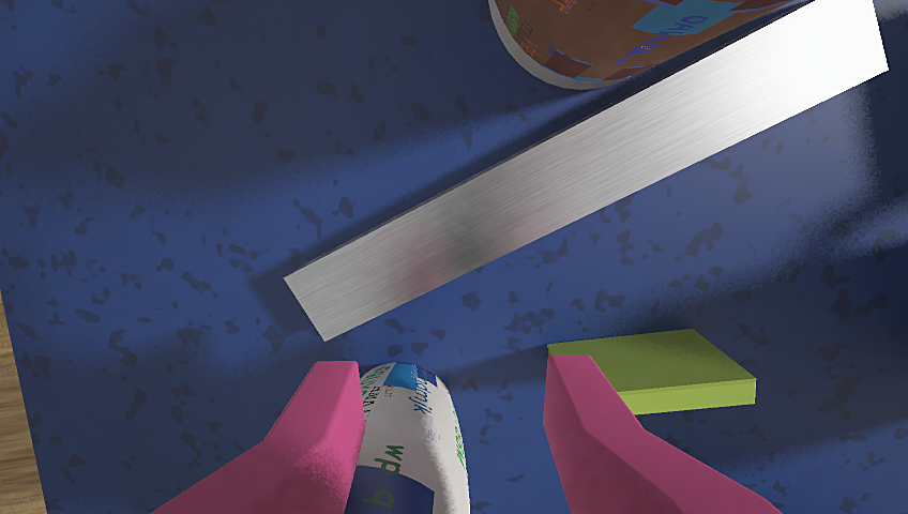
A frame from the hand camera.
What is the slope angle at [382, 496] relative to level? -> ~89 deg.
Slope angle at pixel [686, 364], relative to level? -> ~90 deg.
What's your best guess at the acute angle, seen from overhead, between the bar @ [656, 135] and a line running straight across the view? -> ~27 deg.
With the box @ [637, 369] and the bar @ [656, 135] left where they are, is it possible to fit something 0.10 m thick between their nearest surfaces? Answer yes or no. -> No.
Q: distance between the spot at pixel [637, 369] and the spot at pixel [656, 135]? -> ~0.07 m.
